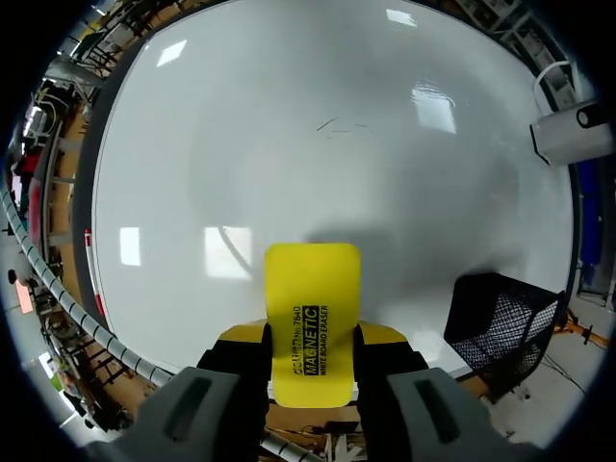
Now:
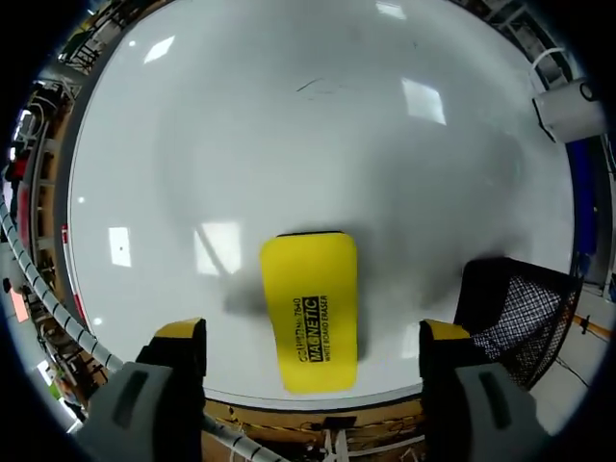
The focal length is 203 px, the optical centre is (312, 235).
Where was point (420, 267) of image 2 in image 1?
[418, 280]
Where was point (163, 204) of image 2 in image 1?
[178, 211]
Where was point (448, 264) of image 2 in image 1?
[445, 278]
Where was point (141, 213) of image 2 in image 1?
[157, 217]
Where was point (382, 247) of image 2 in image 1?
[382, 261]
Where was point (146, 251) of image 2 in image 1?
[160, 254]
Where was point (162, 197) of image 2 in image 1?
[177, 205]
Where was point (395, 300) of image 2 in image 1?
[393, 311]
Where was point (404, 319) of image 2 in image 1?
[401, 328]
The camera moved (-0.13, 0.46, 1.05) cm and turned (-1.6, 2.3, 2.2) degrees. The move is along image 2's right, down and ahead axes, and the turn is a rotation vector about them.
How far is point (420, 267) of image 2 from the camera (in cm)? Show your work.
In image 1: (418, 280)
Lens distortion: too large to triangulate
Depth: about 12.8 cm
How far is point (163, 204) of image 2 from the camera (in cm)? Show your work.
In image 1: (178, 211)
Lens distortion: too large to triangulate
Depth: about 12.1 cm
